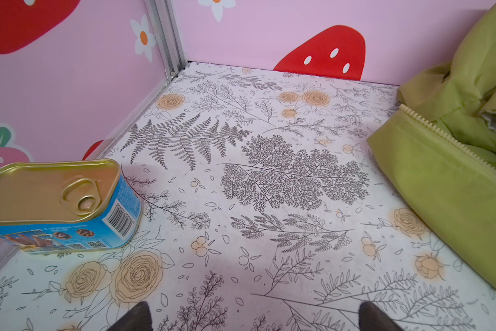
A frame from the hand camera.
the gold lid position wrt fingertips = Left by 0.167 m; up by 0.016 m; forward by 0.081 m.
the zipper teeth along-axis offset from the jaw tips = 0.140 m.
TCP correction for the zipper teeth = Right by 0.138 m; up by 0.063 m.
